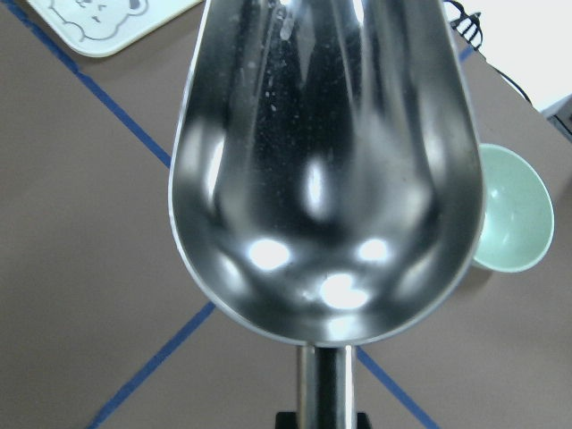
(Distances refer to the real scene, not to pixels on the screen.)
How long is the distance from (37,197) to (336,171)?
328 mm

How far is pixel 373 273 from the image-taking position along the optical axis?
0.157m

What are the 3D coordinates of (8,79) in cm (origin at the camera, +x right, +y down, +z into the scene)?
(-27.0, -12.9, 39.9)

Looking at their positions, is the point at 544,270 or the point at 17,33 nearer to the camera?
the point at 17,33

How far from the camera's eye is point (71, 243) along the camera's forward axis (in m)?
0.375

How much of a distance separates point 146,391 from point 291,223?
276mm

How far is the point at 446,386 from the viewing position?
0.419 m

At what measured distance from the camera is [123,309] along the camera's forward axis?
0.370 m

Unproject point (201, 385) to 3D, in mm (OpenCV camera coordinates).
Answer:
(-76, 154, 369)

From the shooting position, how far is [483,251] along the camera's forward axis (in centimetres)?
42.7

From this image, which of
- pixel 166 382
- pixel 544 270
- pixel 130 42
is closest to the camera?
pixel 166 382

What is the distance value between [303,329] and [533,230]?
39.3 cm

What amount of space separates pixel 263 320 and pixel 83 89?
369 millimetres

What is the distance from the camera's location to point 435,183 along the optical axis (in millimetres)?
164

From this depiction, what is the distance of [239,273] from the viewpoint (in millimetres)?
156

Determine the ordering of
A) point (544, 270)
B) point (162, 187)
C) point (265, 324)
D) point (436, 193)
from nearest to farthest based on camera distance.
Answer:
point (265, 324)
point (436, 193)
point (162, 187)
point (544, 270)

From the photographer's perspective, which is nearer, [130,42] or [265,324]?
[265,324]

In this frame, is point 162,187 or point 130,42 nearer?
point 162,187

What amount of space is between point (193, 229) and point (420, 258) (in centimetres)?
8.8

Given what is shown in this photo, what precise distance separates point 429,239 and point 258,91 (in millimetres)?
90

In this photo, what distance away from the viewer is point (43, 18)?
423 millimetres

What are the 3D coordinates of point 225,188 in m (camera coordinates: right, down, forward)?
(-0.024, -0.010, 0.165)

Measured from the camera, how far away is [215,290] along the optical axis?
0.496ft
